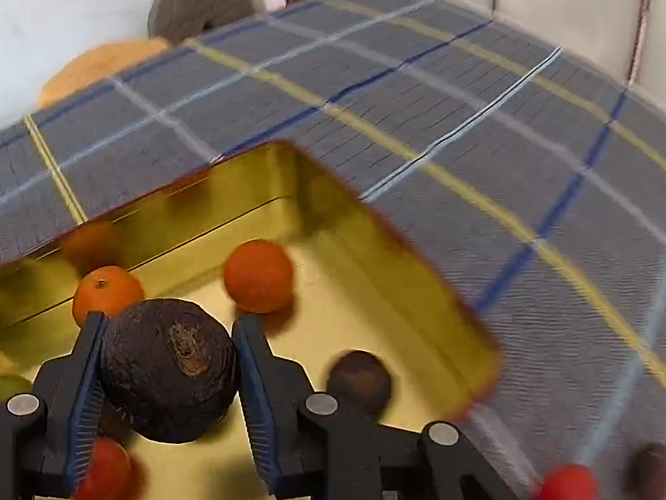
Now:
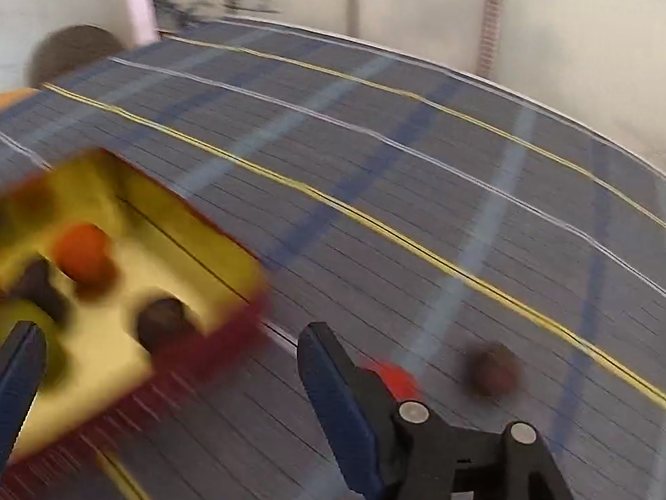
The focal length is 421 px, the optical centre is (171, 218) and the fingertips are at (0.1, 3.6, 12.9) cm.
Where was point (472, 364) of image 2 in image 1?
[635, 459]
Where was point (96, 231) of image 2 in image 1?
[280, 255]
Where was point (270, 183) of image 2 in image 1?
[461, 202]
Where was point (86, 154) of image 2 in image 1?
[264, 146]
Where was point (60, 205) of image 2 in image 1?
[223, 204]
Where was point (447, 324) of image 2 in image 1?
[622, 410]
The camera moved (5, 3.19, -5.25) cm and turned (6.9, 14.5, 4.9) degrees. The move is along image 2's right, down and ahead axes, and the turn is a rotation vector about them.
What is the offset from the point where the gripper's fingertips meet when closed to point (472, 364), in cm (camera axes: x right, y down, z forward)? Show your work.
In image 1: (635, 459)
Lens distortion: too large to triangulate
Depth by eye ≈ 15.8 cm
Right of the camera ≈ 14.8 cm
Down from the camera ≈ 7.1 cm
Offset = (right, down, depth) - fingertips = (14.8, 7.1, 15.8) - (0.1, 3.6, 12.9) = (14.7, 3.5, 2.9) cm
Would closing now pinch that exact spot? no
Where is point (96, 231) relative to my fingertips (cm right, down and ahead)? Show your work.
In image 1: (280, 255)
Lens distortion: small
Corrected for the turn = (280, 255) rotated by (-6.9, -14.5, -4.9) degrees = (177, 300)
Disparity in x = 177 - 96 = 81 px
Pixels from centre = 177 - 171 = 6 px
Depth = (focal length · move right - pixels from centre · move ahead) / disparity = (421 · 5 - 6 · (-5.25)) / 81 = (2105 - (-31.5)) / 81 = 2136.5 / 81 = 26.4 cm
Right of the camera = (x - centre x) · depth / focal length = (96 - 171) · 26.4 / 421 = -4.7 cm
Down from the camera = (y - centre y) · depth / focal length = (231 - 218) · 26.4 / 421 = 0.8 cm
Offset = (right, down, depth) - fingertips = (-4.7, 0.8, 26.4) - (0.1, 3.6, 12.9) = (-4.8, -2.8, 13.5) cm
Would closing now pinch that exact spot? no
